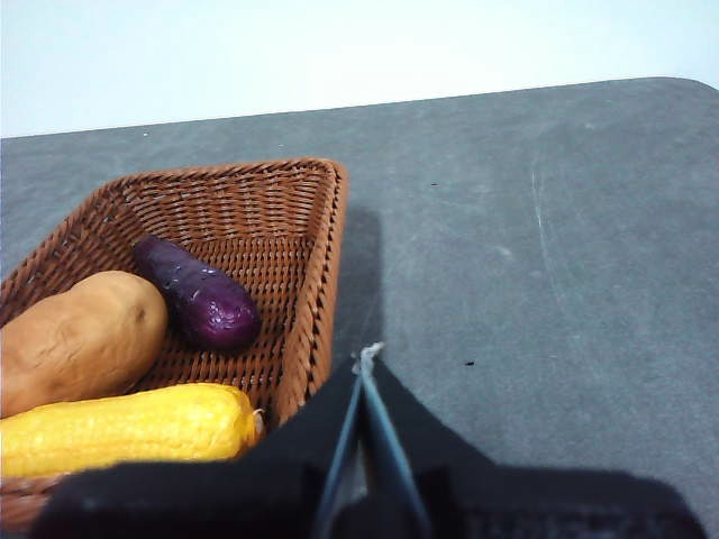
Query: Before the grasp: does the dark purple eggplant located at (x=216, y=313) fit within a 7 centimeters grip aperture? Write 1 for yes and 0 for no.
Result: 1
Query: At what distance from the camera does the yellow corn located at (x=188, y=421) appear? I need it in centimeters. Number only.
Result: 20.5
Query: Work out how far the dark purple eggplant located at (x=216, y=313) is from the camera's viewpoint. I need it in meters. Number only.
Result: 0.271
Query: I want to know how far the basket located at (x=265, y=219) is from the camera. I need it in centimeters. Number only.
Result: 40.3
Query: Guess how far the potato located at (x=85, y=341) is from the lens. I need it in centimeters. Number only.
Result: 23.8
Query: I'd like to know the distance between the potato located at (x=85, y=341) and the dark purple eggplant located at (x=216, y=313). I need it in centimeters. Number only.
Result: 6.1
